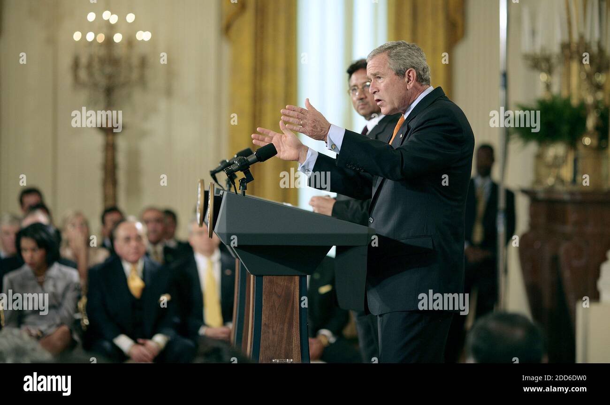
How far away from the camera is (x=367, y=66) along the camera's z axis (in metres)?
4.20

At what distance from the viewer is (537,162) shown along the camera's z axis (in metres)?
12.4

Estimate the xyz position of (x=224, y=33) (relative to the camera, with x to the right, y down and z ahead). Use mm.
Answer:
(-885, -1855, 13633)

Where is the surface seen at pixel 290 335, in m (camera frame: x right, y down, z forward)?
(-0.05, 0.43, 4.01)

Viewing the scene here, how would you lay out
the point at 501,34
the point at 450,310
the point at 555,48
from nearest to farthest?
1. the point at 450,310
2. the point at 501,34
3. the point at 555,48

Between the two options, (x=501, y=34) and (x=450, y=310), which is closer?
(x=450, y=310)

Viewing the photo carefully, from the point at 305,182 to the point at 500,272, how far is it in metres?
5.53

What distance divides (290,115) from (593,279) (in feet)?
20.5

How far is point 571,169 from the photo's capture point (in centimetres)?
1088

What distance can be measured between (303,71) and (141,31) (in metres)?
1.83

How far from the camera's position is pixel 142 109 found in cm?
1368

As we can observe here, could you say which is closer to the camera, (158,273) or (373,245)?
(373,245)

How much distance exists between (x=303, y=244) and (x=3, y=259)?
216 inches

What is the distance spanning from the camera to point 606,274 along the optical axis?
9.40 metres

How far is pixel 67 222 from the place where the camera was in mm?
11836

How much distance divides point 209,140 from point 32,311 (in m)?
6.20

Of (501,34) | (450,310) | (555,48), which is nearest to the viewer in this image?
(450,310)

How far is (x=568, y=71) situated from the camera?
11.4 meters

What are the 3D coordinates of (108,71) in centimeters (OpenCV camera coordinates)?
(-210, -140, 1325)

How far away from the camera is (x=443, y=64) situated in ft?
44.7

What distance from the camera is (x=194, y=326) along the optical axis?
800 centimetres

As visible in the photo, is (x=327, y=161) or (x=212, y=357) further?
(x=212, y=357)

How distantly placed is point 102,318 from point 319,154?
137 inches
